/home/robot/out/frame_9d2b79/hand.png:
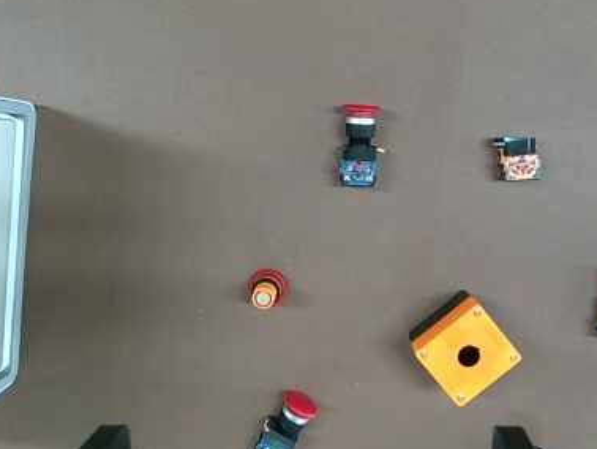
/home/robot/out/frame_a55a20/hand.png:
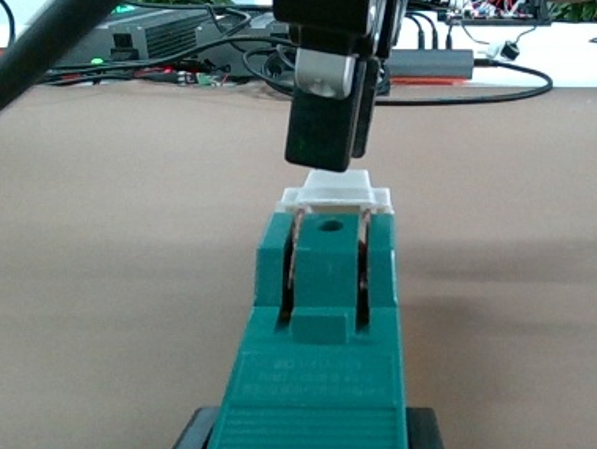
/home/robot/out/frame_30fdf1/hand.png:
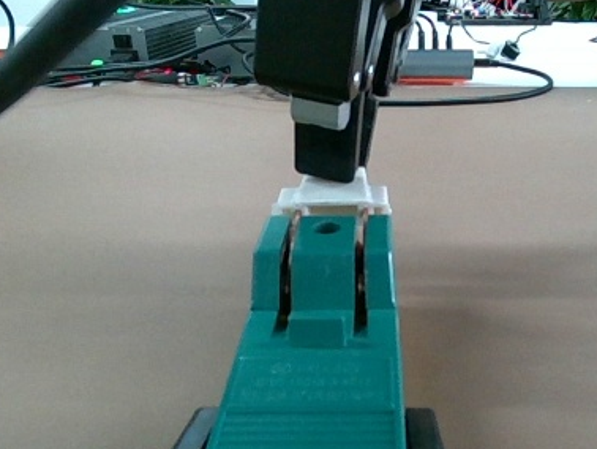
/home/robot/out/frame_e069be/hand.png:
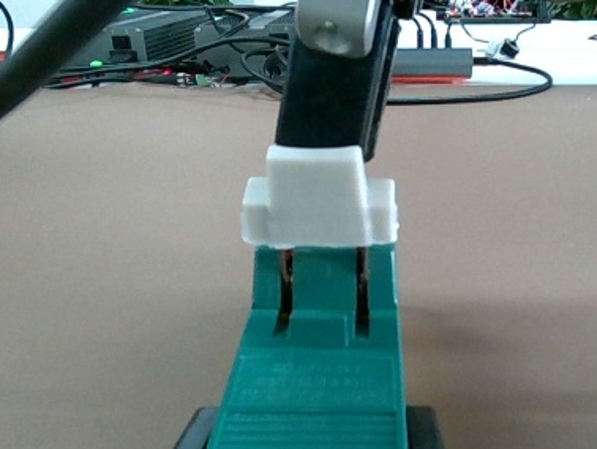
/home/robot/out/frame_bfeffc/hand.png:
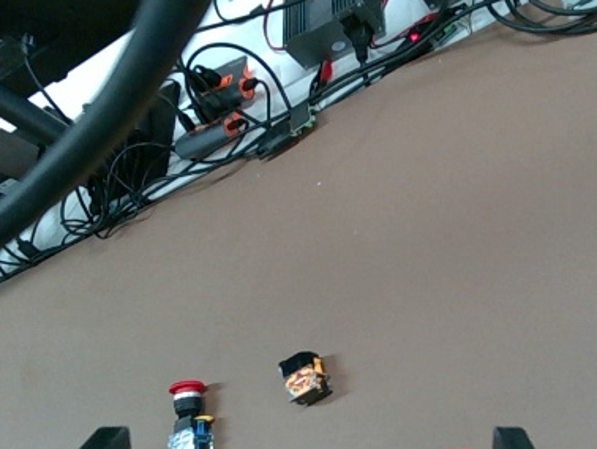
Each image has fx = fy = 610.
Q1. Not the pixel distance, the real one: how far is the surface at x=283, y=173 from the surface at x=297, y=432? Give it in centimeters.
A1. 30.9

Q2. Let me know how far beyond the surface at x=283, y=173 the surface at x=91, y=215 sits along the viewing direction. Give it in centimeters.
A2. 20.9

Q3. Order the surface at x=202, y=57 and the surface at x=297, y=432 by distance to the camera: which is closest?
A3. surface at x=297, y=432

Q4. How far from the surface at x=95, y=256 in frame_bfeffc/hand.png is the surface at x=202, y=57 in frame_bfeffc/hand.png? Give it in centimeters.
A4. 33.7

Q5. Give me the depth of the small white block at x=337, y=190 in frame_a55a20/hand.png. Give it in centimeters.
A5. 21.4

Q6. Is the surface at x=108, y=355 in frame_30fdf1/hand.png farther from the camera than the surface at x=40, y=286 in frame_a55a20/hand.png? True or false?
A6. False

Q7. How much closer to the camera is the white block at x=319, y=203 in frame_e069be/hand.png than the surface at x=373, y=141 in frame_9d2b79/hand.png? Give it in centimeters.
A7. 45.7

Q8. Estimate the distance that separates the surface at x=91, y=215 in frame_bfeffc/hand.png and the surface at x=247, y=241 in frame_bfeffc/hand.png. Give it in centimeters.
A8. 33.3

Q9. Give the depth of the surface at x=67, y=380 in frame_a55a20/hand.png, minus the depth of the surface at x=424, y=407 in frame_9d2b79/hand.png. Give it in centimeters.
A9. -43.1

